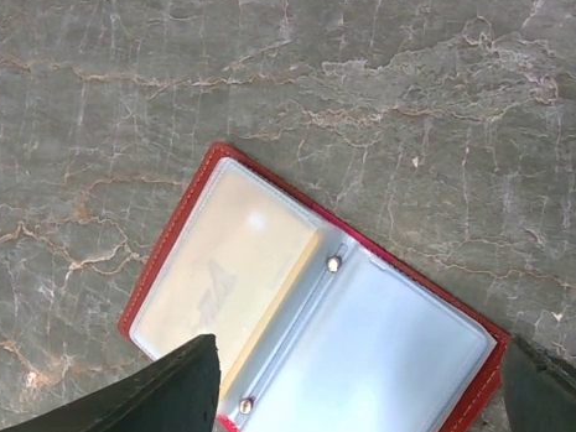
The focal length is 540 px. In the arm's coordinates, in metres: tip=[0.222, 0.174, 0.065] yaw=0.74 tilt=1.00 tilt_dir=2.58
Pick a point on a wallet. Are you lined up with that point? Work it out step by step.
Wallet: at (358, 355)
Going straight down, the gripper lands at: (413, 338)
Offset right in the image ≈ -0.022 m
Offset up in the image ≈ -0.007 m
Image right, in the arm's axes = (cos(yaw), sin(yaw)) = (cos(0.74), sin(0.74)) = (0.738, 0.674)
Image up, in the arm's axes = (-sin(yaw), cos(yaw)) = (-0.674, 0.738)
Move = offset right × image right + offset up × image up = -0.022 × (0.738, 0.674) + (-0.007) × (-0.674, 0.738) = (-0.012, -0.020) m
Target = tip + move = (0.222, 0.174) + (-0.012, -0.020) = (0.210, 0.154) m
Distance to move = √((-0.012)² + (-0.020)²) = 0.023 m
Lined up (within 0.02 m)? 0.023 ≥ 0.02, so no
